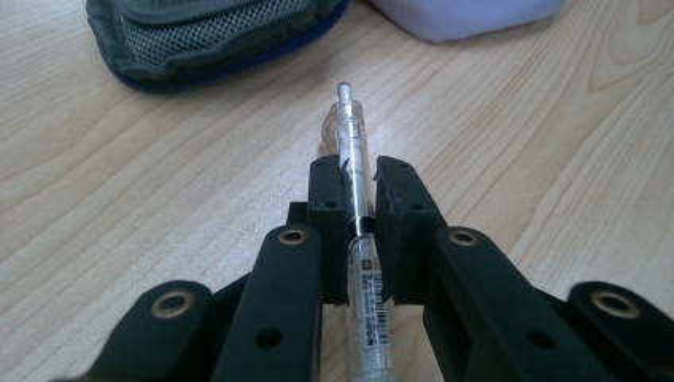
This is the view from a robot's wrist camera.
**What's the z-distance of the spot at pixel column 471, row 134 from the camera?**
~142 mm.

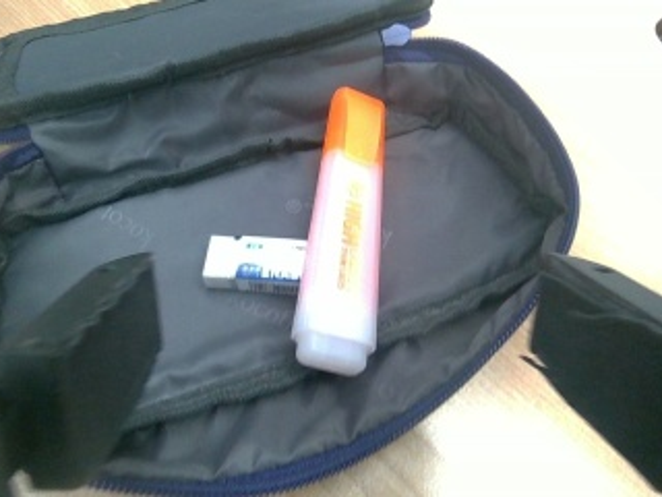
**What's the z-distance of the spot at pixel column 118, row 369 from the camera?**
~73 mm.

